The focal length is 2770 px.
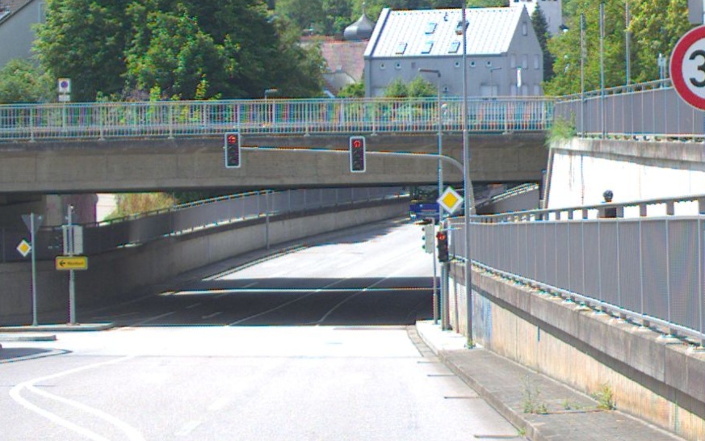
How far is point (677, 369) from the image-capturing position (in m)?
25.4

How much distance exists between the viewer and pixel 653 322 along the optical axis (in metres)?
28.9

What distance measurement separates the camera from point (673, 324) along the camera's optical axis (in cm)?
2759

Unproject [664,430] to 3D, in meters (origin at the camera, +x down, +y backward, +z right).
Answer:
(1.91, -25.29, 2.86)

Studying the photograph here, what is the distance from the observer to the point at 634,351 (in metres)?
31.2

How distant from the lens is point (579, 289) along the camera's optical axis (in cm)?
4208

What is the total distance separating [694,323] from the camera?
25348mm

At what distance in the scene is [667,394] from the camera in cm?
2710

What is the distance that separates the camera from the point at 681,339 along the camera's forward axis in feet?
82.2

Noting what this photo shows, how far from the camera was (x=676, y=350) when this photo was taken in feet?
84.0

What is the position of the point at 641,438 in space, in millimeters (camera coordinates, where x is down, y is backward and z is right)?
(1889, -24091, 2528)
